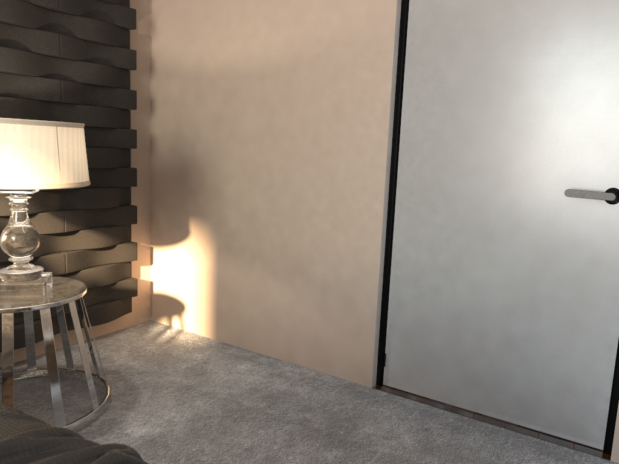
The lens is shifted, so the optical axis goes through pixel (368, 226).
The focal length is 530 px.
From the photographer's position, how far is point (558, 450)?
2.00 metres

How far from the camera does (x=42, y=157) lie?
5.80 ft

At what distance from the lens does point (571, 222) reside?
198 centimetres

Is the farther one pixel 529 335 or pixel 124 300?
pixel 124 300

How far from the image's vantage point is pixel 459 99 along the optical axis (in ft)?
7.02

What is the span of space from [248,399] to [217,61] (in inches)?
64.2

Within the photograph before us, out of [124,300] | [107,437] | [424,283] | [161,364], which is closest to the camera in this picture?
[107,437]

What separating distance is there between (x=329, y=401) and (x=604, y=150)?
1484mm

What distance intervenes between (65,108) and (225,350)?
139cm

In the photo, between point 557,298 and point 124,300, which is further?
point 124,300

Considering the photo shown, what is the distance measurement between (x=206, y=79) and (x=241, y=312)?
1207 mm

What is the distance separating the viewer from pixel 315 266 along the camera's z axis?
2.50 metres

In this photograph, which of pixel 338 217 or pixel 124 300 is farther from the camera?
pixel 124 300

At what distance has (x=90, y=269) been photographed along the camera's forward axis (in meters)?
2.64

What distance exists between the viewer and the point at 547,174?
2.01 metres

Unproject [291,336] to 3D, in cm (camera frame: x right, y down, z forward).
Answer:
(-38, 54, 262)

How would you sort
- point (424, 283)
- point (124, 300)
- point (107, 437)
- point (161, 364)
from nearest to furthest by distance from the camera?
point (107, 437) < point (424, 283) < point (161, 364) < point (124, 300)

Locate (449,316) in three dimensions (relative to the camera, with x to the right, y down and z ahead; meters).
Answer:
(0.35, 0.38, 2.26)

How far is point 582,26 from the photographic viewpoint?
1.90 meters

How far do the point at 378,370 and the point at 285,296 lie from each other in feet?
1.90

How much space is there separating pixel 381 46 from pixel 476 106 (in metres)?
0.48

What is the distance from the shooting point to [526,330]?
2.11 metres

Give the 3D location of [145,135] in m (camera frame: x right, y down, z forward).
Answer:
(-1.22, -0.50, 2.93)
